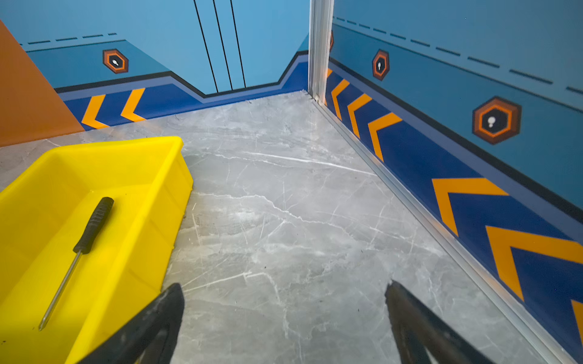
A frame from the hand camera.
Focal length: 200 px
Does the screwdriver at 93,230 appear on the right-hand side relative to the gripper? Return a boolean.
false
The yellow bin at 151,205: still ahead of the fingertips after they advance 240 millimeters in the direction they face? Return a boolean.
false
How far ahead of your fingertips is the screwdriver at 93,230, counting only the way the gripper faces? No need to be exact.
0.13 meters
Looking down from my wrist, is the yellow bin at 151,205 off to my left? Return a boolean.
true
